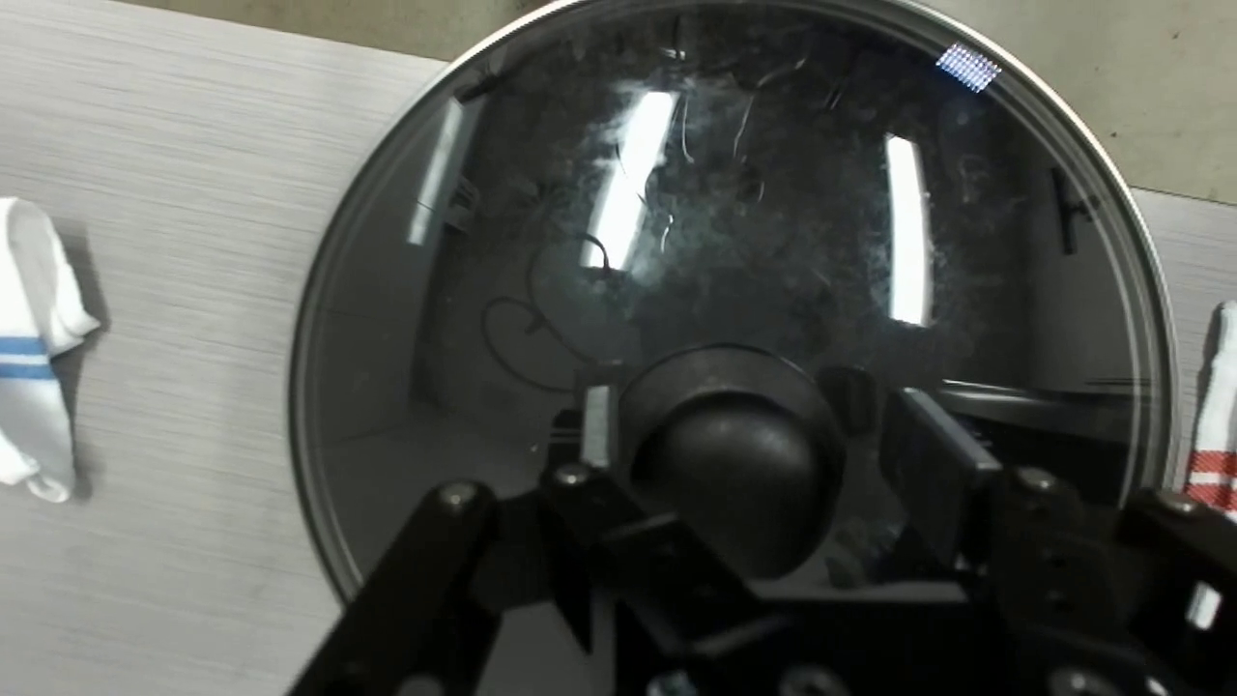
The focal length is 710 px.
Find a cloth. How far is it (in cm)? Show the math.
Location: (44, 320)
Edge pixels: (49, 217), (49, 500)
Span in the image = 500 - 217 = 283 px
True span ≈ 12.5 cm
Distance = focal length * true span / span in the image = 710 * 12.5 / 283 = 31.4 cm
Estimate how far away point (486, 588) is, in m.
0.11
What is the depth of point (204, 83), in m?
0.32
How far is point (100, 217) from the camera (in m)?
0.32
